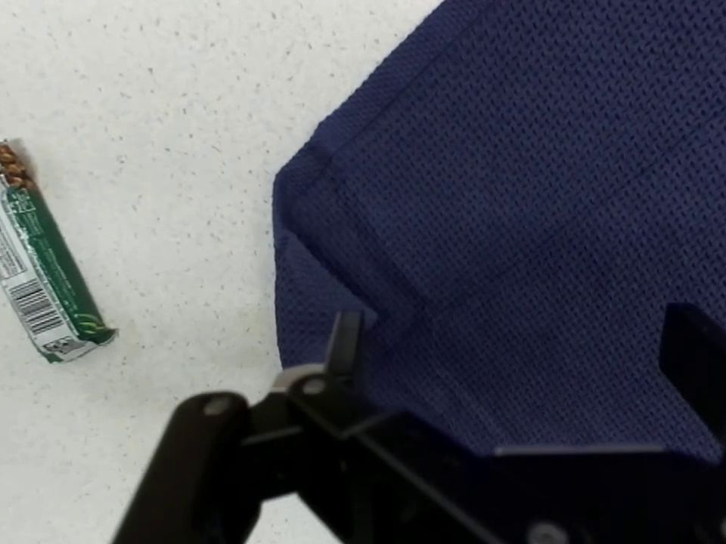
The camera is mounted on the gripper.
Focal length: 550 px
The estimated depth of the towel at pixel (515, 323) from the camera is 0.291 metres.
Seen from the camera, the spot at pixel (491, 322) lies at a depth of 0.295 metres.
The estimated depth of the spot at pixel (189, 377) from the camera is 0.358 metres.
